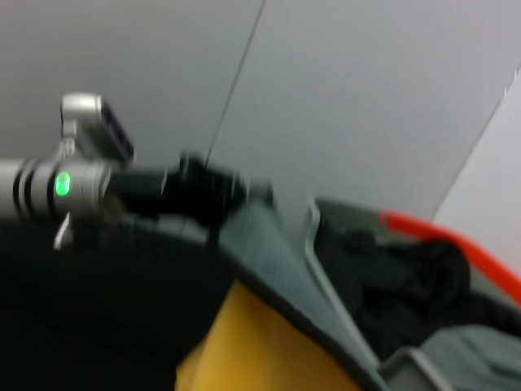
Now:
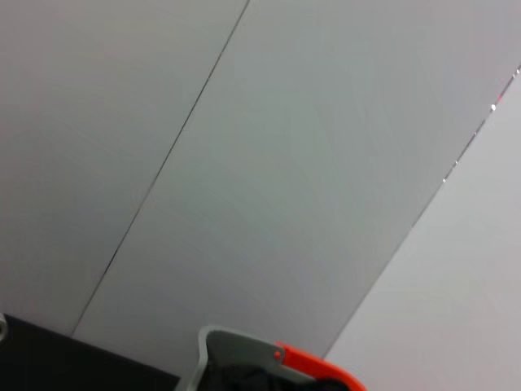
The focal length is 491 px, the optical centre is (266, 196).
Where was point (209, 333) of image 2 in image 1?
[315, 199]
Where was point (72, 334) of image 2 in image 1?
[181, 233]
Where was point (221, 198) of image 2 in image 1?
[303, 84]
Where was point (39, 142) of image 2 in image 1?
[126, 47]
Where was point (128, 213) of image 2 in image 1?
[216, 109]
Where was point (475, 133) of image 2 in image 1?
out of view
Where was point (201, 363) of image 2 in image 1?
[314, 221]
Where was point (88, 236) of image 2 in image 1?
[183, 137]
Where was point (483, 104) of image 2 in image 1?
out of view
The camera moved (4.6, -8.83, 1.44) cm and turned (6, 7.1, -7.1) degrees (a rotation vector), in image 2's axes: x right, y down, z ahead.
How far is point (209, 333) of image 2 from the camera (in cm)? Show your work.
Match in image 1: (315, 199)
Lens distortion: small
Corrected for the turn = (315, 199) rotated by (-6, -7.1, 7.1) degrees = (250, 253)
Disparity in y = 253 − 333 = -80 px
Pixels from centre = 253 − 196 = 57 px
Depth = (focal length × move down − pixels from centre × move ahead) ÷ disparity = (491 × (-8.83) − 57 × 1.44) ÷ (-80) = (-4335.53 − 82.08) ÷ (-80) = -4417.61 ÷ (-80) = 55.2 cm
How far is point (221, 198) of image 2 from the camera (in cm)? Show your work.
Match in image 1: (303, 84)
Lens distortion: small
Corrected for the turn = (303, 84) rotated by (-6, -7.1, 7.1) degrees = (252, 139)
Disparity in y = 139 − 198 = -59 px
Pixels from centre = 139 − 196 = -57 px
Depth = (focal length × move down − pixels from centre × move ahead) ÷ disparity = (491 × (-8.83) − (-57) × 1.44) ÷ (-59) = (-4335.53 − (-82.08)) ÷ (-59) = -4253.45 ÷ (-59) = 72.1 cm
